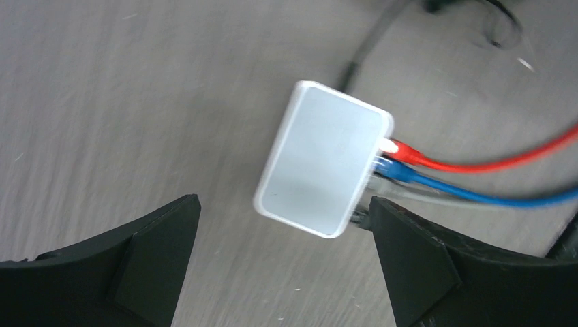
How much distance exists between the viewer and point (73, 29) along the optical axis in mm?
222

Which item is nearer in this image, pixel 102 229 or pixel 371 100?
pixel 371 100

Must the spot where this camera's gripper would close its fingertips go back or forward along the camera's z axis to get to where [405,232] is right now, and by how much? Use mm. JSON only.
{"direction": "back", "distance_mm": 46}

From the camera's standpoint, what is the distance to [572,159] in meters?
0.226

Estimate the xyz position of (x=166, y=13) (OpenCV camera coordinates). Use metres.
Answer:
(-0.091, -0.111, 0.216)

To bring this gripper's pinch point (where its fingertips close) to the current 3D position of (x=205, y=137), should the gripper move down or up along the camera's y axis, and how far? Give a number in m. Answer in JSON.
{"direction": "up", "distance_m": 0.039}

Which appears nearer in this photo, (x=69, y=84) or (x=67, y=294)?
(x=67, y=294)

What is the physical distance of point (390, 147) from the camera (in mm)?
214

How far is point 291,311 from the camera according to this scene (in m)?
0.268

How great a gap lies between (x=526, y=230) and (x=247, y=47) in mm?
268

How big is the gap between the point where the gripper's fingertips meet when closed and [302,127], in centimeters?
7.4

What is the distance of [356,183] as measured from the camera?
214 millimetres

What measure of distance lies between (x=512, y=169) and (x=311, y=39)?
18.7 centimetres

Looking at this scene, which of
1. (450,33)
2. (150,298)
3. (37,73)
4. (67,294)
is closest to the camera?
(67,294)

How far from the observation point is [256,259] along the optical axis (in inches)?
10.14

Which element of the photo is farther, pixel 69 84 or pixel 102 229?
pixel 102 229

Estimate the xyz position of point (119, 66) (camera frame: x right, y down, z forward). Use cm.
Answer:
(-13.1, -7.6, 22.6)

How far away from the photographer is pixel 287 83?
0.223 m

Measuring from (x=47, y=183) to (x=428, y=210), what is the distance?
323 millimetres

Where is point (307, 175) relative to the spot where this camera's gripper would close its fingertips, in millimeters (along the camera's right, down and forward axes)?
(17, -10, 65)

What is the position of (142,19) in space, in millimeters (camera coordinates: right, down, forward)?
(-109, -108, 218)

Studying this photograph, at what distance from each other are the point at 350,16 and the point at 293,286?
225 mm

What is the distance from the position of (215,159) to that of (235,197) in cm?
3.6

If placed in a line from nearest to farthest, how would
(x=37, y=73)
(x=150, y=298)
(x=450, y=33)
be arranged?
(x=150, y=298)
(x=450, y=33)
(x=37, y=73)

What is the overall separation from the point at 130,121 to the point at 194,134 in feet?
0.174

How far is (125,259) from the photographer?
82 millimetres

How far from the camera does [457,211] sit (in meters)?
0.239
